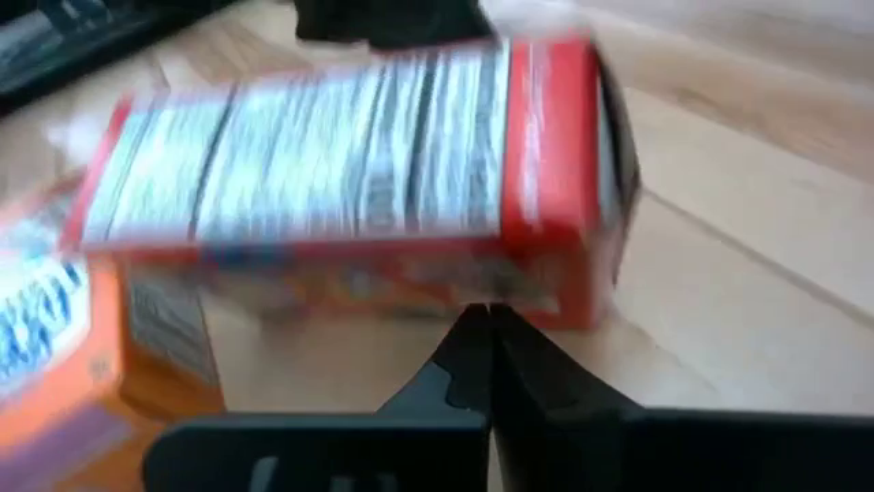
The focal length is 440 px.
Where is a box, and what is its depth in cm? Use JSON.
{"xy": [417, 179], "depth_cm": 8.4}
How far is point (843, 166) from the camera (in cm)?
13.9
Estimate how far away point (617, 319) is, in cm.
12.4
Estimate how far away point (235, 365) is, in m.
0.148
